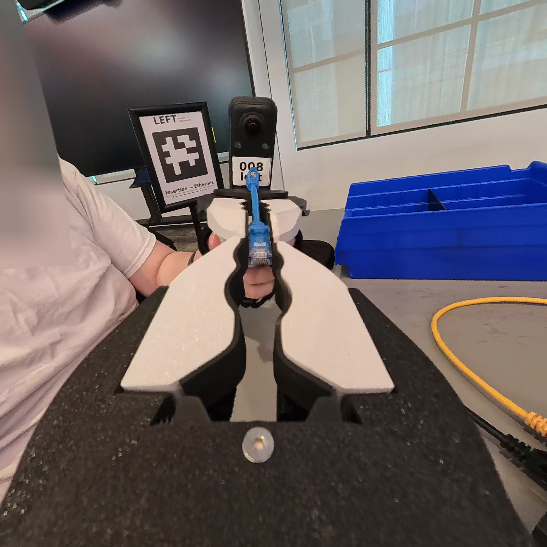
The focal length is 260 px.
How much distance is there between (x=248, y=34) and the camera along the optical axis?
2.027 meters

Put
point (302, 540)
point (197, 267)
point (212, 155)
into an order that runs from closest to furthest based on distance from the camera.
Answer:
point (302, 540) → point (197, 267) → point (212, 155)

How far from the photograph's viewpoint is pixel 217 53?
1371mm

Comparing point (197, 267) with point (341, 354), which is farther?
point (197, 267)

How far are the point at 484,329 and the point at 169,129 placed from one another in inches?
35.49

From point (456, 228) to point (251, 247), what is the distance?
0.982 ft

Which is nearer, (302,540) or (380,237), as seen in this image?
(302,540)

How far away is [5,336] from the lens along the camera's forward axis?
0.255m

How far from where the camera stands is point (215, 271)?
0.100m

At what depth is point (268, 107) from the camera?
22.5 cm

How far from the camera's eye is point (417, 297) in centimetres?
34.6

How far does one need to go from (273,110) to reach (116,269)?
33.6 centimetres

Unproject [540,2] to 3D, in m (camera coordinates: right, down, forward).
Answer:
(1.910, -1.954, 1.898)

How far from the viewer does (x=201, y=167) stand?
0.881 meters

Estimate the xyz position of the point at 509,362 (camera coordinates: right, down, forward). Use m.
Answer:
(0.209, 0.079, 0.247)

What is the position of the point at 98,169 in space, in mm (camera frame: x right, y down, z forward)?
(-1322, -785, 1865)

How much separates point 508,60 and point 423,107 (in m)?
0.602

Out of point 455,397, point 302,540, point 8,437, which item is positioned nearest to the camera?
point 302,540

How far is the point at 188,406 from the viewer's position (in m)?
0.058

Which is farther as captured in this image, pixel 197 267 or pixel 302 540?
pixel 197 267

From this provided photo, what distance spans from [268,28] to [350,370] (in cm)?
315.6

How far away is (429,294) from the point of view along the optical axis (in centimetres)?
34.8

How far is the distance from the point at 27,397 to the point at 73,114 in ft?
7.191
